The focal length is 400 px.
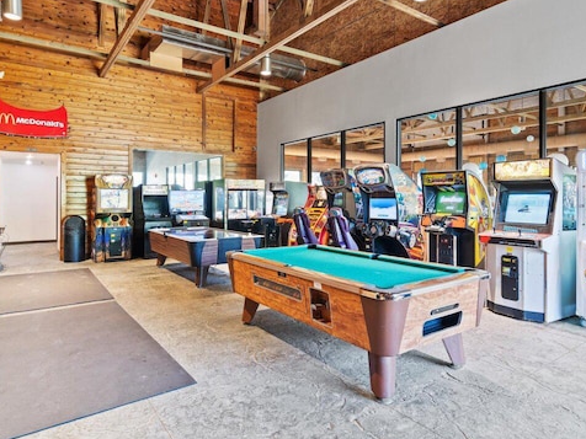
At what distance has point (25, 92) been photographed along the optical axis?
769cm

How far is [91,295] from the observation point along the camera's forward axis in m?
5.19

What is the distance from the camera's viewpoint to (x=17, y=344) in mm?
3469

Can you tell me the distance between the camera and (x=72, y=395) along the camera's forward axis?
8.51 feet

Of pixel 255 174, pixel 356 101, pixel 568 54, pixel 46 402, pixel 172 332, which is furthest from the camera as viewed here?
pixel 255 174

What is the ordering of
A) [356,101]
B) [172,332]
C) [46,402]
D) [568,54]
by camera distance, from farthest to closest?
[356,101] → [568,54] → [172,332] → [46,402]

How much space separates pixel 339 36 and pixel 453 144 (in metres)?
3.64

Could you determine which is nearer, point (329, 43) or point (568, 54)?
point (568, 54)

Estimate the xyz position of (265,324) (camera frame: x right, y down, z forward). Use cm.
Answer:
(-28, 104, 403)

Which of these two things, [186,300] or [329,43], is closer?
[186,300]

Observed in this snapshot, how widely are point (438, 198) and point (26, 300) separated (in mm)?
5563

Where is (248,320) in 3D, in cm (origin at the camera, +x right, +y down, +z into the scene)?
(-45, 100, 399)

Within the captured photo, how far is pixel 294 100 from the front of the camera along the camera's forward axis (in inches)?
369

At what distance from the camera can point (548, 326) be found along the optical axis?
4.11m

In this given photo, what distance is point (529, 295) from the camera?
4.28 m

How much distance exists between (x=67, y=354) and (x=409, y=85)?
20.3 ft

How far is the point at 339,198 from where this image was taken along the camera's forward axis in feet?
22.8

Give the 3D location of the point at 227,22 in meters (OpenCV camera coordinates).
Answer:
(-1.30, -3.89, 7.66)

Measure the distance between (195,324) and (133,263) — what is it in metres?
4.21

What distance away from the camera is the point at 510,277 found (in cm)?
443

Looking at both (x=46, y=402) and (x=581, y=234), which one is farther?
(x=581, y=234)

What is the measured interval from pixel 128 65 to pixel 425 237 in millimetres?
7397

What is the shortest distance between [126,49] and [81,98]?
1.49 meters
